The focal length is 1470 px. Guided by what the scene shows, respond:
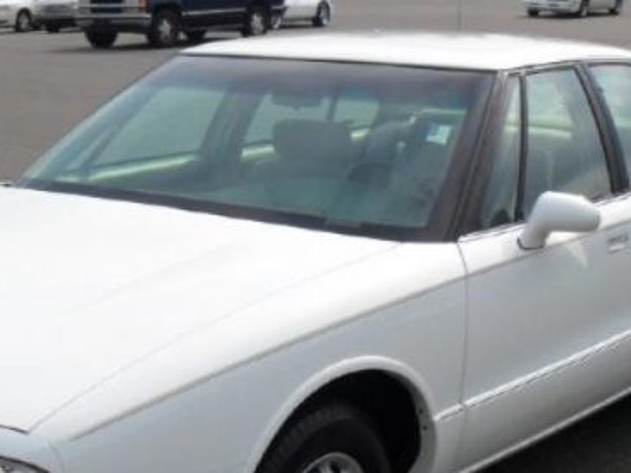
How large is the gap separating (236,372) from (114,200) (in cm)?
137

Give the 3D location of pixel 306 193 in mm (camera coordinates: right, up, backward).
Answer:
(-27, 130, -4465)

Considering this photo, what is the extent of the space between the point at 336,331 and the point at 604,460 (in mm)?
2137

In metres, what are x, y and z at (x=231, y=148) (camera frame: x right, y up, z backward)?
(-0.28, 0.29, -4.79)

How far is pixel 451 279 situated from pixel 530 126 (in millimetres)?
874

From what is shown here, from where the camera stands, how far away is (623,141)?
5.31 metres

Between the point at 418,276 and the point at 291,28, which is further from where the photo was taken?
the point at 291,28

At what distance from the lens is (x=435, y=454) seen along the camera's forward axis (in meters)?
4.12

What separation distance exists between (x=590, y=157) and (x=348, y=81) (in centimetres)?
89

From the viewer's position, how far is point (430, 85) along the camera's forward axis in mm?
4741

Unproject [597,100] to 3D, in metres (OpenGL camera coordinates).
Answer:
(0.98, 0.47, -5.26)

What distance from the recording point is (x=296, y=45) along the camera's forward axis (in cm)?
520

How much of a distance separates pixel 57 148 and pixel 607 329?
1.98 m

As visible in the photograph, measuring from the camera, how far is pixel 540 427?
4.69 meters

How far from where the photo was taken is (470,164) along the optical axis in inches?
175

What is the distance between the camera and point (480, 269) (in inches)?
168

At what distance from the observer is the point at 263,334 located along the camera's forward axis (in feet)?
11.5

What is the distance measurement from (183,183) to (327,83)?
60 cm

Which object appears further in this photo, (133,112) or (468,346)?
(133,112)

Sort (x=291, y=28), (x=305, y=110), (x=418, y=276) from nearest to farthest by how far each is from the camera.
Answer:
(x=418, y=276), (x=305, y=110), (x=291, y=28)

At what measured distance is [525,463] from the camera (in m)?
5.43

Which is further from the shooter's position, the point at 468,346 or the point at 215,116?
the point at 215,116

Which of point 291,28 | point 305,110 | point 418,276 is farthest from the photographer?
point 291,28
